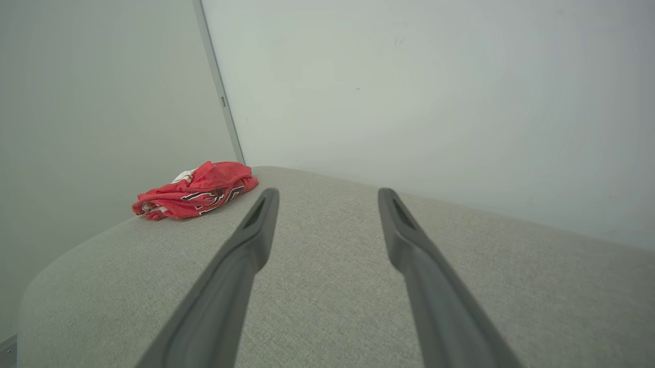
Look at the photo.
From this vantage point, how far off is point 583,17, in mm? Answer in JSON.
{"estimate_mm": 338}
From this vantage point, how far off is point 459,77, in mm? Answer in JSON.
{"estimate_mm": 471}
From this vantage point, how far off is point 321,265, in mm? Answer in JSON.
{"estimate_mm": 287}
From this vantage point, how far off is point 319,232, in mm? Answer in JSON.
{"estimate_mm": 345}
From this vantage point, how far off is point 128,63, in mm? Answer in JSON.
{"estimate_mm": 712}
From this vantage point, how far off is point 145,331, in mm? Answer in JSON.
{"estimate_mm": 243}
